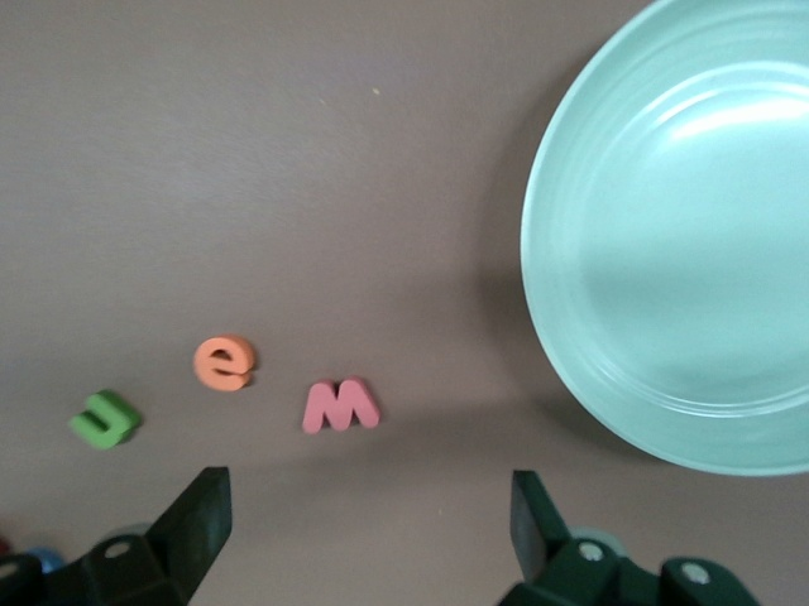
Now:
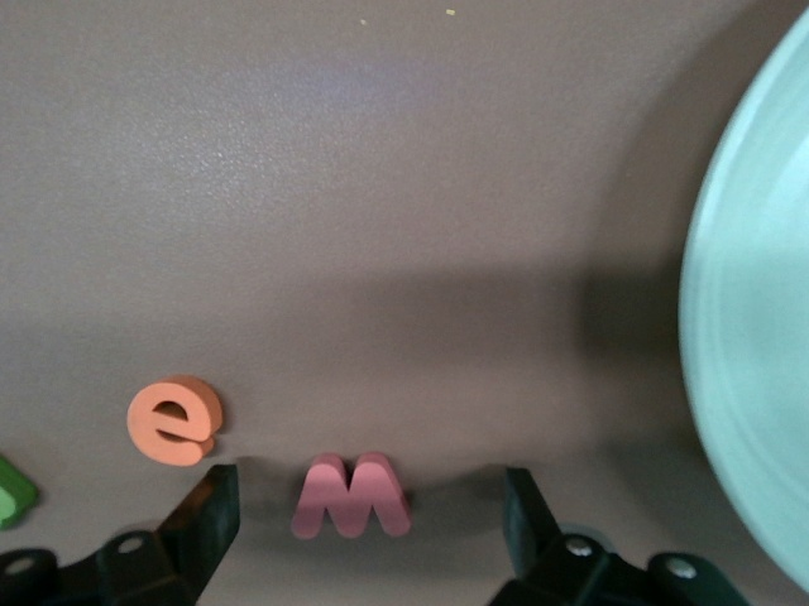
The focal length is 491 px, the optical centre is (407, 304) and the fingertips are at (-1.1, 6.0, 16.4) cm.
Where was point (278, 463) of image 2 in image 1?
[291, 387]
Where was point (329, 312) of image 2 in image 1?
[316, 287]
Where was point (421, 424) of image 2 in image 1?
[381, 356]
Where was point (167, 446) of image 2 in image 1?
[220, 378]
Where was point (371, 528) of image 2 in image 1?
[353, 423]
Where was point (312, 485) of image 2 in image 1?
[313, 399]
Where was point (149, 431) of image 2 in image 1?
[208, 370]
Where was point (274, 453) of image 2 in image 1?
[289, 380]
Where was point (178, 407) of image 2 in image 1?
[226, 353]
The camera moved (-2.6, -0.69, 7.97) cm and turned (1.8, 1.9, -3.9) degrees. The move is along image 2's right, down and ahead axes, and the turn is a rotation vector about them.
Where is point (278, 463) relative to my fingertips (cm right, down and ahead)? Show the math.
Same point in image 1: (291, 387)
Lens distortion: small
Corrected for the turn = (291, 387) rotated by (-1.8, -1.9, 3.9) degrees = (267, 395)
Parallax in y = 395 − 463 = -68 px
Pixels from centre = 395 − 304 = 91 px
Depth = (focal length × move down − pixels from centre × move ahead) ÷ parallax = (491 × (-0.69) − 91 × 7.97) ÷ (-68) = (-338.79 − 725.27) ÷ (-68) = -1064.06 ÷ (-68) = 15.6 cm
Right of the camera = (x − centre x) × depth ÷ focal length = (278 − 407) × 15.6 ÷ 491 = -4.1 cm
Down from the camera = (y − centre y) × depth ÷ focal length = (463 − 304) × 15.6 ÷ 491 = 5.1 cm
From the fingertips = (right, down, depth) − fingertips = (-4.1, 5.1, 15.6) − (-1.1, 6.0, 16.4) = (-3.0, -0.9, -0.8) cm
Between the fingers? maybe
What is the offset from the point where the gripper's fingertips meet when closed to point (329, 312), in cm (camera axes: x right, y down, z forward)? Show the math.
Same point in image 1: (316, 287)
Lens distortion: small
Corrected for the turn = (316, 287) rotated by (-1.8, -1.9, 3.9) degrees = (300, 296)
Parallax in x = 300 − 329 = -29 px
Pixels from centre = 300 − 407 = -107 px
Depth = (focal length × move right − pixels from centre × move ahead) ÷ parallax = (491 × (-2.6) − (-107) × 7.97) ÷ (-29) = (-1276.6 − (-852.79)) ÷ (-29) = -423.81 ÷ (-29) = 14.6 cm
Right of the camera = (x − centre x) × depth ÷ focal length = (329 − 407) × 14.6 ÷ 491 = -2.3 cm
Down from the camera = (y − centre y) × depth ÷ focal length = (312 − 304) × 14.6 ÷ 491 = 0.2 cm
From the fingertips = (right, down, depth) − fingertips = (-2.3, 0.2, 14.6) − (-1.1, 6.0, 16.4) = (-1.2, -5.8, -1.8) cm
Between the fingers? no
